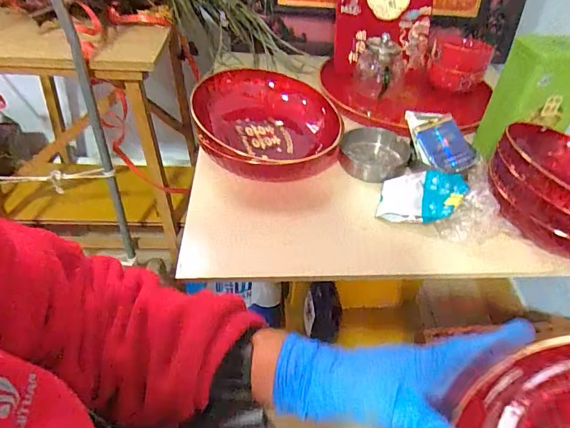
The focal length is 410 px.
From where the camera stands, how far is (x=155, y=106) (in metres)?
1.05

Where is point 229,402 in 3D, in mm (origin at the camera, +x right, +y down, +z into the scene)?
(-41, 144, 321)

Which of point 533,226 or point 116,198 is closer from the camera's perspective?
point 533,226

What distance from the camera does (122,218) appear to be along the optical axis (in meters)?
0.88

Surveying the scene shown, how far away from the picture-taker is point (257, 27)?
2.564ft

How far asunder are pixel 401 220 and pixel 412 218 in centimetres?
1.4

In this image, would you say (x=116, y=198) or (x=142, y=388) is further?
(x=116, y=198)

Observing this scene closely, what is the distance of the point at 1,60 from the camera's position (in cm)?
65.4

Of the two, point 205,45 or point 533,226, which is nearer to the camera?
point 533,226

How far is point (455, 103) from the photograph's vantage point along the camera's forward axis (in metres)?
0.77

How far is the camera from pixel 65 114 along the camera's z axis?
1.11 m

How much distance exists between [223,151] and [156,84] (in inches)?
22.86

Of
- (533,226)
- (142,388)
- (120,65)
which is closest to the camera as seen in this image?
(142,388)

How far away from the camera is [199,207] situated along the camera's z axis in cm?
62.7

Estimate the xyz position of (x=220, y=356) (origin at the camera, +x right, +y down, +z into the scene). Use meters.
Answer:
(-0.050, 0.111, 0.326)

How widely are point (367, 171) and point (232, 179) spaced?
7.18 inches

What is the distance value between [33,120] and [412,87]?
0.97 m

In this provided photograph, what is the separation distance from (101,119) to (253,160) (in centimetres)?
37.5

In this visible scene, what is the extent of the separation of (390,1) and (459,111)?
0.814 feet

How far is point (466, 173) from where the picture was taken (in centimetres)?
55.5

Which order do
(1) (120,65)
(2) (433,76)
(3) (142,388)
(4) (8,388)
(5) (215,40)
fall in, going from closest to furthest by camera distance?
(4) (8,388) → (3) (142,388) → (1) (120,65) → (2) (433,76) → (5) (215,40)

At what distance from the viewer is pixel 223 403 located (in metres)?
0.32

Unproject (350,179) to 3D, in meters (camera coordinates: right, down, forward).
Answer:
(0.089, -0.046, 0.553)
